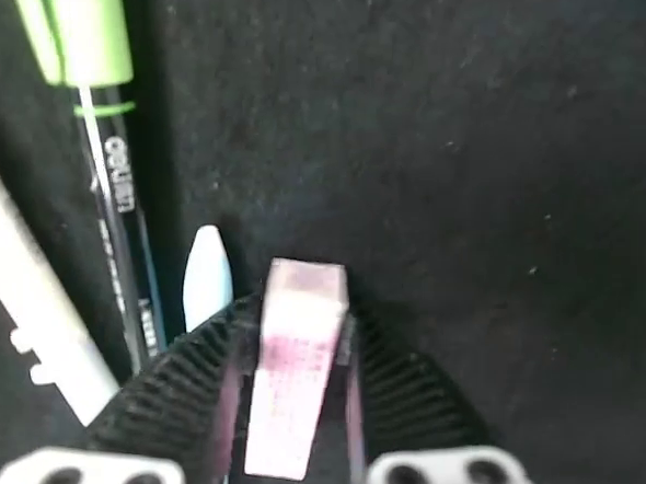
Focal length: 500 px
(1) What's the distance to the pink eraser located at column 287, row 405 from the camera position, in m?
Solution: about 0.127 m
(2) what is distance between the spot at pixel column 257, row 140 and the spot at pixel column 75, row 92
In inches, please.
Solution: about 1.4 in
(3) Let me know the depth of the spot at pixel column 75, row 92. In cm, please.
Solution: about 9.5 cm
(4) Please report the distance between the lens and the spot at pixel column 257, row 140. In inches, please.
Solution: about 4.2 in
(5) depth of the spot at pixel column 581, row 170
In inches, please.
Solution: about 4.1 in
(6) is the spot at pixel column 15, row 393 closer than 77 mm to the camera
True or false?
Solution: false
